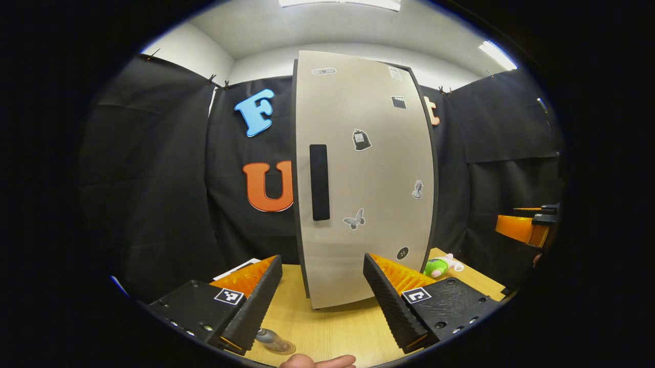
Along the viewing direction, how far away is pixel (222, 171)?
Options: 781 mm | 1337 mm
781 mm
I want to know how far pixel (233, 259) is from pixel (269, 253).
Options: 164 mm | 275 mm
275 mm
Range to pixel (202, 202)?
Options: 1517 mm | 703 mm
703 mm
